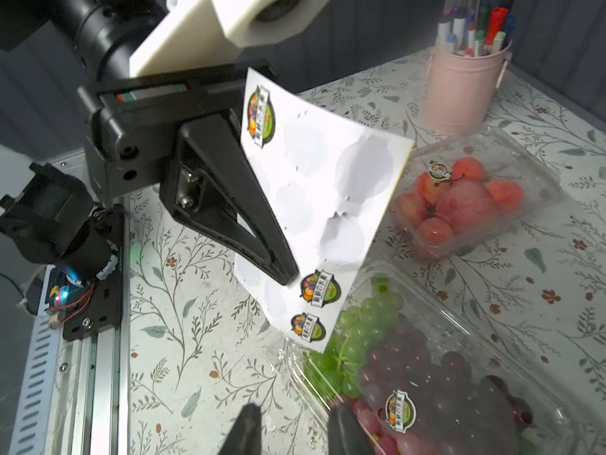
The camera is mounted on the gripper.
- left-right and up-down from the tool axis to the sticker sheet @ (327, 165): Right: 1cm / up: 6cm.
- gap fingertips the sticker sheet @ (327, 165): 8cm.
